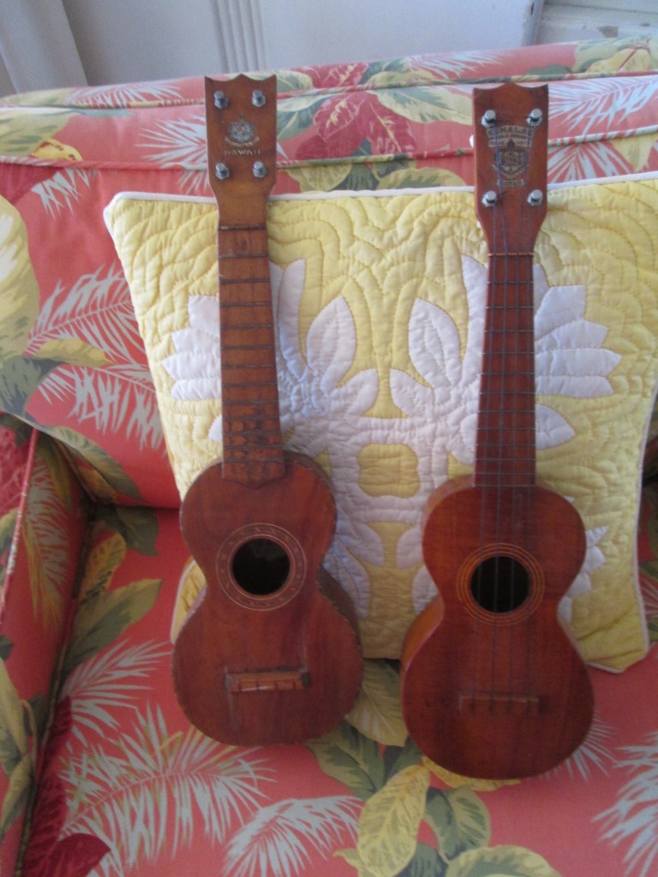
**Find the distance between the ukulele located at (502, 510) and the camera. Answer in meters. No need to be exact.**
Around 0.70 meters.

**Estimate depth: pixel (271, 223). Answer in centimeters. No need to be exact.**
Roughly 70 centimeters from the viewpoint.

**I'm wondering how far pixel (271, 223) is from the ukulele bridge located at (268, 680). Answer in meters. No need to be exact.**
0.36 meters

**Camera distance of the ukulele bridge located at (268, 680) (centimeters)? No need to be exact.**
About 74 centimeters from the camera.

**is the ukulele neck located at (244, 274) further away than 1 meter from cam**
No.

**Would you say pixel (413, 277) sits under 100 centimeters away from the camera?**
Yes.

